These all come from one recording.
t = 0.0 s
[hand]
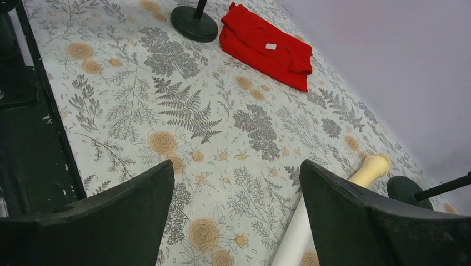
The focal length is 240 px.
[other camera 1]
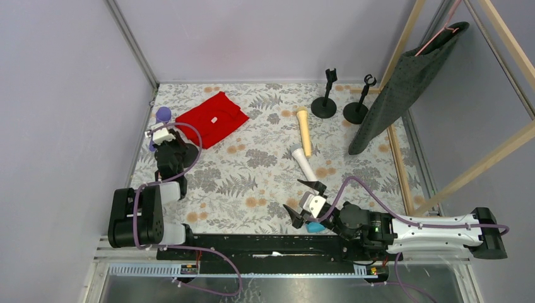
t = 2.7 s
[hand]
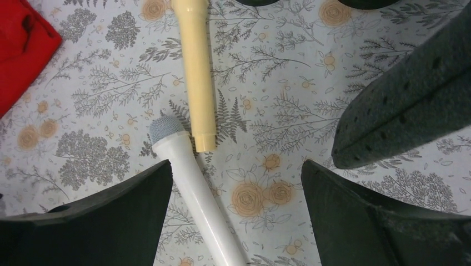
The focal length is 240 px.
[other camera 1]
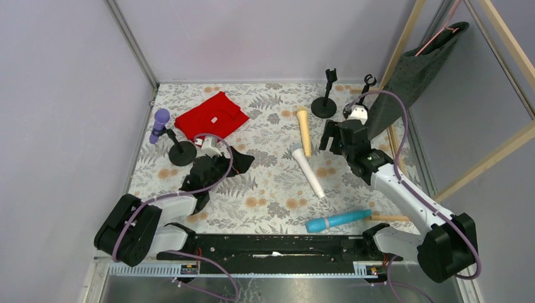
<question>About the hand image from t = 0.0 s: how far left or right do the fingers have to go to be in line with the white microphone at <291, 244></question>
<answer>Right: 2.9 inches</answer>
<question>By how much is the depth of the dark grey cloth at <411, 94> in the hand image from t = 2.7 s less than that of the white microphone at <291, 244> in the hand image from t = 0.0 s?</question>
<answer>8.3 inches</answer>
